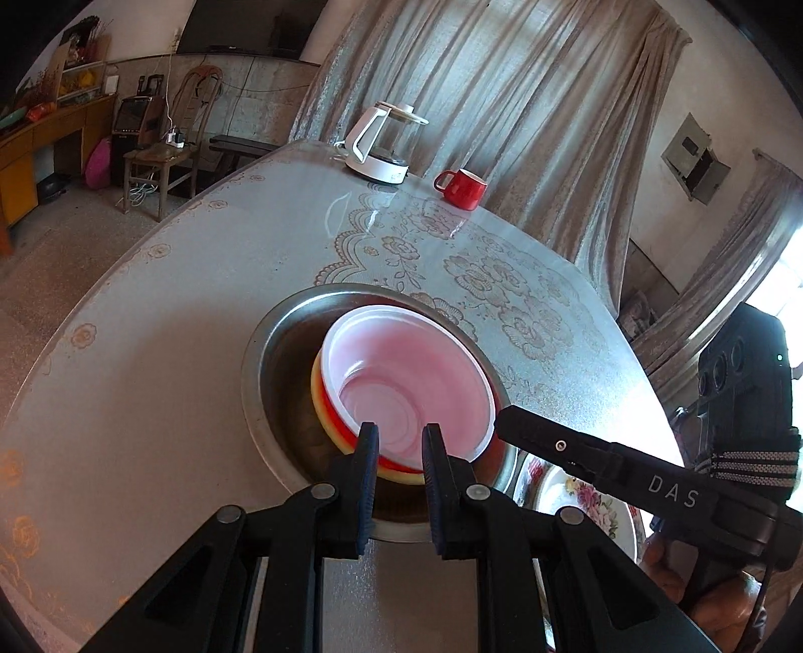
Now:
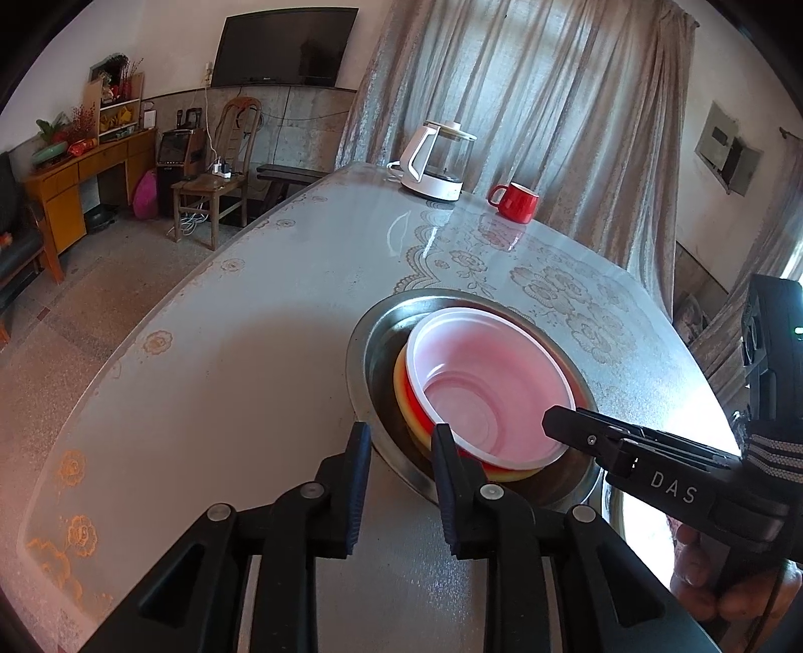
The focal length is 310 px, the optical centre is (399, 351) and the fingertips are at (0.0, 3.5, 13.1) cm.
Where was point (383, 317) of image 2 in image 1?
[286, 316]
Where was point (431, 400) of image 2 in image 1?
[346, 399]
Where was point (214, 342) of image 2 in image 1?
[134, 335]
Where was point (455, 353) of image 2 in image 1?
[375, 351]
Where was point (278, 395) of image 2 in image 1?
[188, 392]
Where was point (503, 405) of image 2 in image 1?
[424, 405]
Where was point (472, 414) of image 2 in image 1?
[390, 414]
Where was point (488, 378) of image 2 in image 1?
[408, 378]
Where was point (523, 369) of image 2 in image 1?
[445, 368]
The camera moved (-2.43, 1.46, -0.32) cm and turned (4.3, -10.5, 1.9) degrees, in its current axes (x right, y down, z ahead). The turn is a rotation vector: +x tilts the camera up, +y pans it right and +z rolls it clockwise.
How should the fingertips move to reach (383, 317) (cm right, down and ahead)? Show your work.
In image 1: (286, 316)
Lens distortion: too large to triangulate
Estimated depth ≈ 18.7 cm
Right of the camera = (x - centre x) · depth / focal length = (383 - 399) · 18.7 / 310 = -1.0 cm
Down from the camera = (y - centre y) · depth / focal length = (317 - 351) · 18.7 / 310 = -2.1 cm
Offset = (right, down, depth) - fingertips = (-1.0, -2.1, 18.7) - (0.0, 3.5, 13.1) = (-1.0, -5.6, 5.6) cm
Between the fingers? no
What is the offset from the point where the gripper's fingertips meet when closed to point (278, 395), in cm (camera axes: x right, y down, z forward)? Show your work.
In image 1: (188, 392)
Lens distortion: too large to triangulate
Estimated depth ≈ 19.3 cm
Right of the camera ≈ -8.0 cm
Down from the camera ≈ 2.9 cm
Offset = (right, down, depth) - fingertips = (-8.0, 2.9, 19.3) - (0.0, 3.5, 13.1) = (-8.0, -0.6, 6.2) cm
Between the fingers? no
